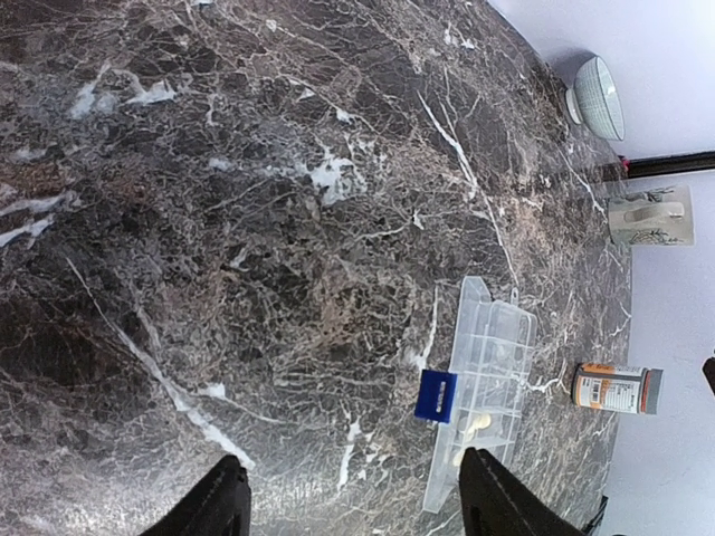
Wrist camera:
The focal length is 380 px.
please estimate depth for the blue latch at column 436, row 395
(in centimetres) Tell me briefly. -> The distance between the lens and the blue latch at column 436, row 395 is 18 cm.
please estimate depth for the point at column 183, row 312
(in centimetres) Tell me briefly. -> The distance between the lens and the point at column 183, row 312 is 14 cm.
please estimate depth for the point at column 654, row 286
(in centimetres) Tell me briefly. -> The distance between the lens and the point at column 654, row 286 is 59 cm.
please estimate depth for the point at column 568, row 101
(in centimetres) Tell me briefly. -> The distance between the lens and the point at column 568, row 101 is 40 cm.
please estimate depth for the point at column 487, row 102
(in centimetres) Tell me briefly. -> The distance between the lens and the point at column 487, row 102 is 28 cm.
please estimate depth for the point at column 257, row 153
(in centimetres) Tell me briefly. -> The distance between the lens and the point at column 257, row 153 is 16 cm.
